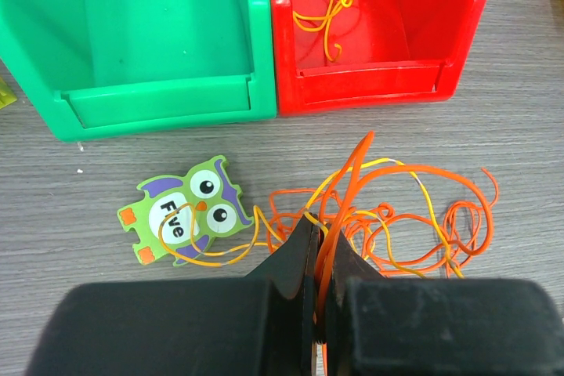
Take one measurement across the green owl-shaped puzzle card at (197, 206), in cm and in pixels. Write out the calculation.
True span: about 6.4 cm
Opposite edges: (138, 234), (240, 187)
Apparent span = sqrt((240 - 138)^2 + (234 - 187)^2) = 112 px
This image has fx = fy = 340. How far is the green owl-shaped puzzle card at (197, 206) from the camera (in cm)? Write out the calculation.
Depth = focal length * true span / apparent span = 340 * 6.4 / 112 = 19.4 cm
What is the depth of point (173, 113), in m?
0.19
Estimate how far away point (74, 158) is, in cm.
20.9
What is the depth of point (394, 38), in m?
0.26
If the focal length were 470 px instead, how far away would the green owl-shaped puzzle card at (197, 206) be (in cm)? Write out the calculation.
Depth = focal length * true span / apparent span = 470 * 6.4 / 112 = 26.9 cm
